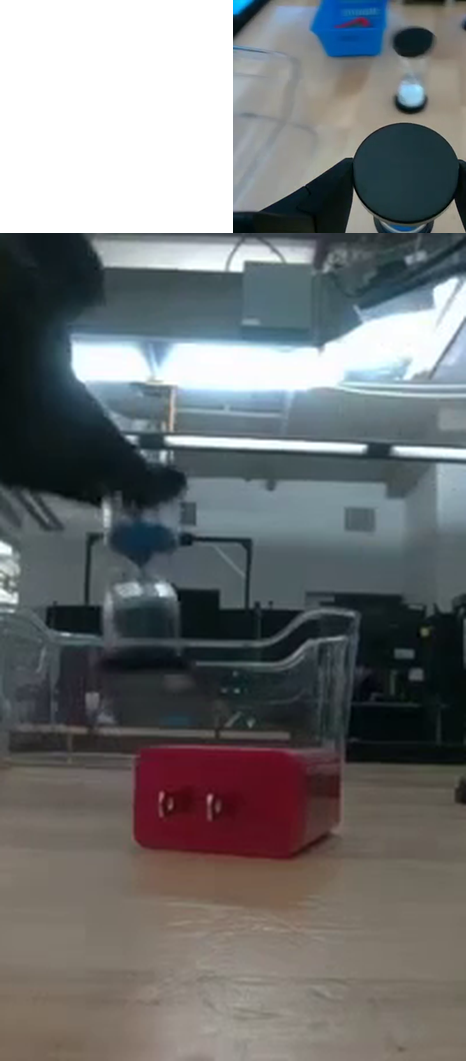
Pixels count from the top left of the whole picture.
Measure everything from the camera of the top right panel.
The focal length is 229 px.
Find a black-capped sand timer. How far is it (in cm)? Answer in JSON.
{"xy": [406, 176], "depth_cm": 9.4}
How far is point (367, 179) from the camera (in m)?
0.094
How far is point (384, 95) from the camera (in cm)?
33.2
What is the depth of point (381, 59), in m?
0.382
